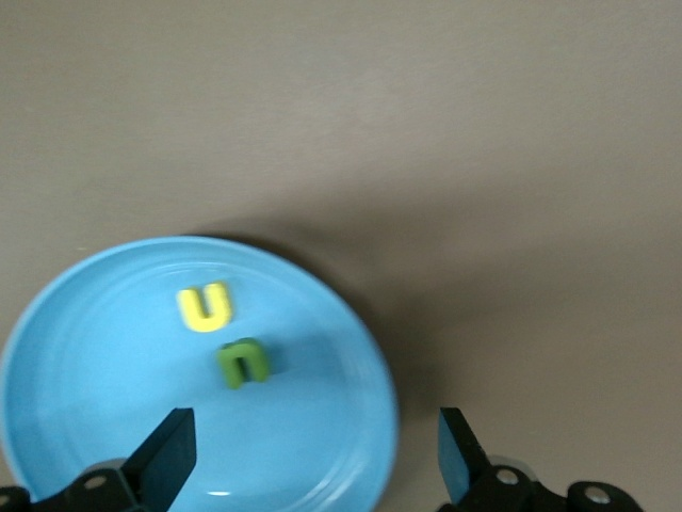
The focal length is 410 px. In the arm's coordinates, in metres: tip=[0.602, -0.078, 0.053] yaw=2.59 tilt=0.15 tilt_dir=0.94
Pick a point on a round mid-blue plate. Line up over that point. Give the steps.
Round mid-blue plate: pixel (104, 356)
Going straight down, the gripper lands at: (325, 356)
Gap right in the picture ≈ -0.119 m
Gap up in the picture ≈ 0.001 m
Picture right, in the arm's axes = (cos(yaw), sin(yaw)) = (cos(2.59), sin(2.59)) = (-0.852, 0.524)
Picture up, in the arm's axes = (-sin(yaw), cos(yaw)) = (-0.524, -0.852)
Move = gap right × picture right + gap up × picture up = -0.119 × (-0.852, 0.524) + 0.001 × (-0.524, -0.852) = (0.101, -0.063) m
New position = tip + move = (0.602, -0.078) + (0.101, -0.063) = (0.703, -0.141) m
Length of the move = √(0.101² + (-0.063)²) = 0.119 m
Lined up before moving (within 0.02 m)? 0.119 ≥ 0.02, so no
